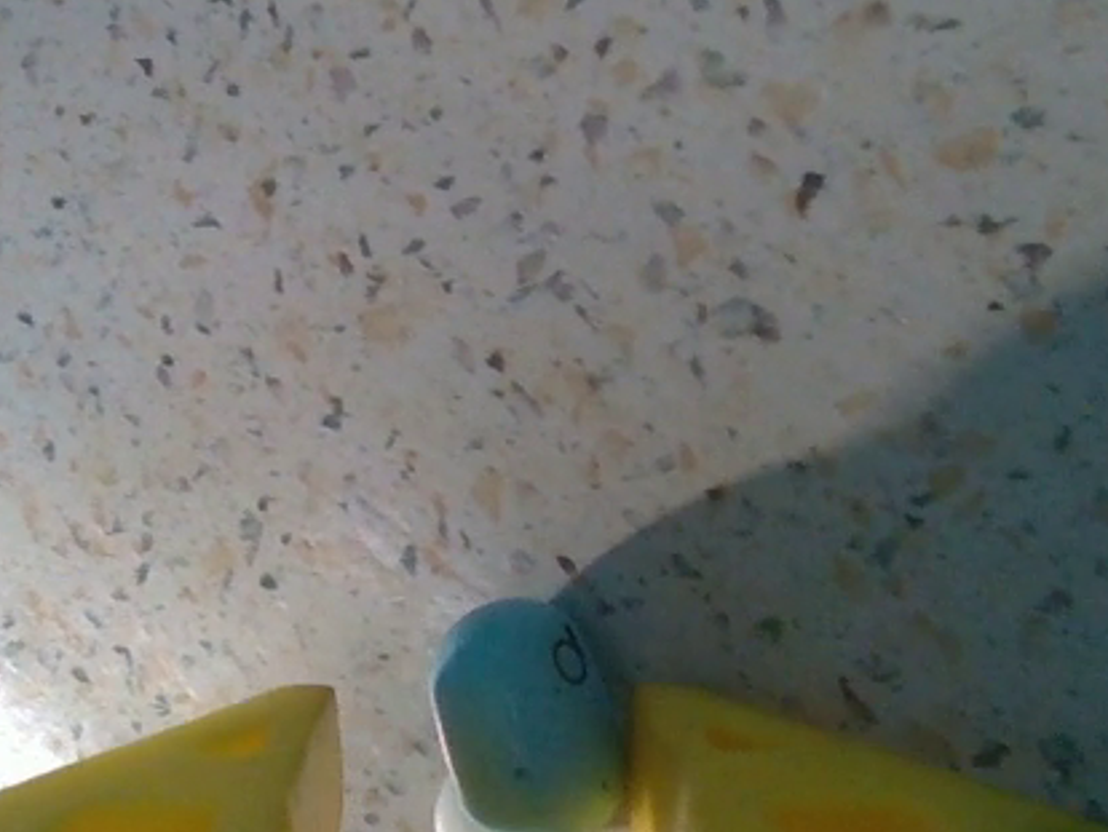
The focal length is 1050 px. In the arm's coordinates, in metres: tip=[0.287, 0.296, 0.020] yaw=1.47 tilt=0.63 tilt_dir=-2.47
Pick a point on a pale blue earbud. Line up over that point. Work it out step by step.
Pale blue earbud: pixel (523, 726)
Where the gripper would land: (482, 739)
Error right in the picture ≈ 0.005 m
Error up in the picture ≈ 0.002 m
Picture right, in the arm's axes = (cos(yaw), sin(yaw)) = (cos(1.47), sin(1.47)) = (0.101, 0.995)
Picture up, in the arm's axes = (-sin(yaw), cos(yaw)) = (-0.995, 0.101)
Move = error right × picture right + error up × picture up = 0.005 × (0.101, 0.995) + 0.002 × (-0.995, 0.101) = (-0.001, 0.005) m
New position = tip + move = (0.287, 0.296) + (-0.001, 0.005) = (0.286, 0.301) m
Distance to move = √((-0.001)² + 0.005²) = 0.005 m
Already lined up (within 0.02 m)? 0.005 < 0.02, so yes
